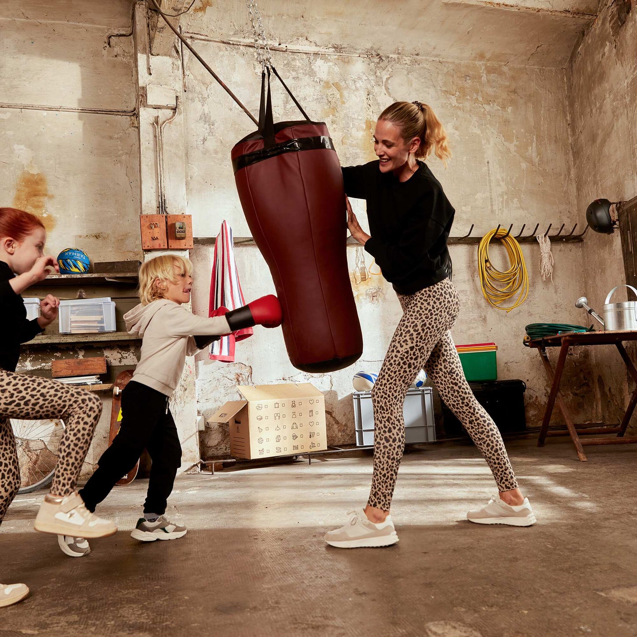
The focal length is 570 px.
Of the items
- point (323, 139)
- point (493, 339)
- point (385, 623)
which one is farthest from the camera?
point (493, 339)

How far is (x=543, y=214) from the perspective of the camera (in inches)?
222

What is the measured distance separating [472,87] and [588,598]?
17.2 feet

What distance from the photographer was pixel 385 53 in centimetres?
550

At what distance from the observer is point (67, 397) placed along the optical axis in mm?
1704

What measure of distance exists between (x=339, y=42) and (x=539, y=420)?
13.2ft

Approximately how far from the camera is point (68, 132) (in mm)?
4785

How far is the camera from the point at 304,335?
199 centimetres

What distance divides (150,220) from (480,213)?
310 cm

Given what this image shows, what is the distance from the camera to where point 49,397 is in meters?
1.68

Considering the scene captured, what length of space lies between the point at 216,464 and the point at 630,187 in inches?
162

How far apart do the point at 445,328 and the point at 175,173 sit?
3.17 m

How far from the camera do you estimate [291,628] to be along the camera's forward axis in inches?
51.5

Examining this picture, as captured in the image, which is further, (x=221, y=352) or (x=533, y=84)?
(x=533, y=84)

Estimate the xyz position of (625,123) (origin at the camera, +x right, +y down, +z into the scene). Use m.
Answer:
(2.61, -1.66, 4.86)

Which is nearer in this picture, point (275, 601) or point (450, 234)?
point (275, 601)

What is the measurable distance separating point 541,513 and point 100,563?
1.68m

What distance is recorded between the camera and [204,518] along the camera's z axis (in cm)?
259

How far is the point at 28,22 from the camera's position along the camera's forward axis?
4.76m

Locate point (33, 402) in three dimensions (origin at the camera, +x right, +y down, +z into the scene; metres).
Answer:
(-0.83, 0.24, 1.66)

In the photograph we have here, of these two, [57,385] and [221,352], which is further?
[221,352]

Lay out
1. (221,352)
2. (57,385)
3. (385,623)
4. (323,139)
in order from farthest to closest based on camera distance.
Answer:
1. (221,352)
2. (323,139)
3. (57,385)
4. (385,623)

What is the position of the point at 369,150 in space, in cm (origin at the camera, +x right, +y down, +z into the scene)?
(48, -157, 535)
